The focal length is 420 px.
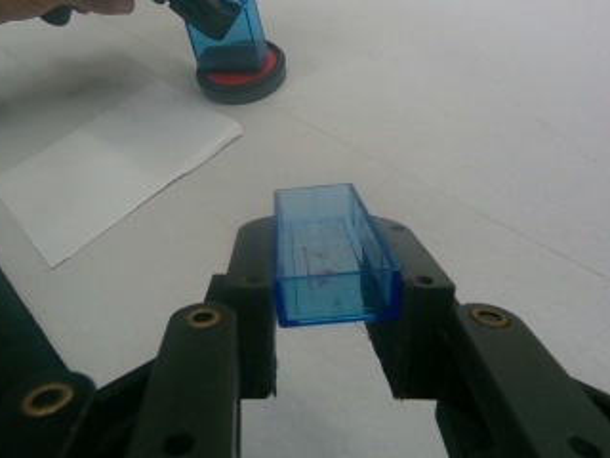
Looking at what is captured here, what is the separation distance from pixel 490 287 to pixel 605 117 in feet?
0.480

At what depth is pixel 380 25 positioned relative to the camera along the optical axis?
0.348m

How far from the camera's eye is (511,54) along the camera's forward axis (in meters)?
0.306

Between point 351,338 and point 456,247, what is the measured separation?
0.073 metres

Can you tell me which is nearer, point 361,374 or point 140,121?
point 361,374

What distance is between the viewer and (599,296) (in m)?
0.193

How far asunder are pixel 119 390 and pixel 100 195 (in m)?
0.228

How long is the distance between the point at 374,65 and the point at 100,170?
21.3 centimetres

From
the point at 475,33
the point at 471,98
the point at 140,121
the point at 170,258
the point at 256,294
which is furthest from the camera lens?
the point at 475,33

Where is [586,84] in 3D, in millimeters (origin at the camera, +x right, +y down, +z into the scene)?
(183, -94, 279)

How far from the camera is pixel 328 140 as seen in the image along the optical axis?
27.1 centimetres

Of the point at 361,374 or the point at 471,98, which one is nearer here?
the point at 361,374

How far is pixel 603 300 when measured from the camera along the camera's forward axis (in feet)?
0.629

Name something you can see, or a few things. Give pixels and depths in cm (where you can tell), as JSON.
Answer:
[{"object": "stamp", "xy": [241, 44], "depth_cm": 28.4}, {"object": "paper", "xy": [117, 163], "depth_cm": 27.6}, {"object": "clear blue rectangular cap", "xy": [334, 256]}]

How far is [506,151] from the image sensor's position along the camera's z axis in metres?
0.250

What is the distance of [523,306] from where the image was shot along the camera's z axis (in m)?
0.193

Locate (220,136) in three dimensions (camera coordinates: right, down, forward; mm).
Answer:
(-59, -64, 283)

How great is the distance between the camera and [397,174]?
247 mm
